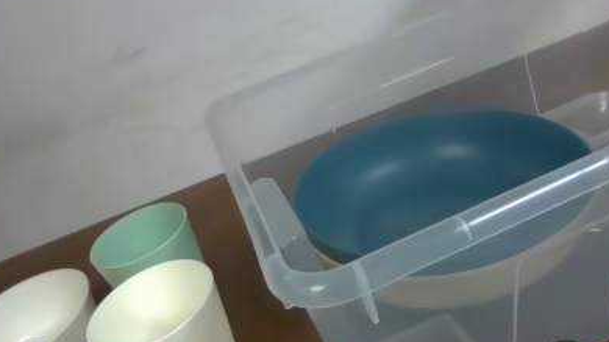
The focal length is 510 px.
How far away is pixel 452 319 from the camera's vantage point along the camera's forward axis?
0.720 ft

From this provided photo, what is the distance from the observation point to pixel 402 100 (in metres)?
0.439

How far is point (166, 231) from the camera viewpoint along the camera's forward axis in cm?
39.7

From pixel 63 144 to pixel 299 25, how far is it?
30.1 cm

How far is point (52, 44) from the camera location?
21.18 inches

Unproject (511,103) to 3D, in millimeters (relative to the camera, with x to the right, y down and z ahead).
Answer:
(194, -63, 475)

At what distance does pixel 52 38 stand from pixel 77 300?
282mm

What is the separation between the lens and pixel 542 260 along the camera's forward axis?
21.9 centimetres

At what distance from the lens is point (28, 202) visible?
0.591m

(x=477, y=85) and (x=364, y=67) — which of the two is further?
(x=477, y=85)

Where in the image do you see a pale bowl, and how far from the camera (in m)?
(491, 277), 0.214 m

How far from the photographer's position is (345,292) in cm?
18.5

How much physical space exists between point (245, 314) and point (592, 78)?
1.296 ft

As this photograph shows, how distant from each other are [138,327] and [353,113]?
23.7 cm

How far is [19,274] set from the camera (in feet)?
1.850

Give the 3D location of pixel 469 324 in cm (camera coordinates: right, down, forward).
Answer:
(7.4, 6.9, 22.4)

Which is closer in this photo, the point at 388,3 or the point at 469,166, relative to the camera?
the point at 469,166

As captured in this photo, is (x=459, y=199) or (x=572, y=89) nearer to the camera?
(x=459, y=199)
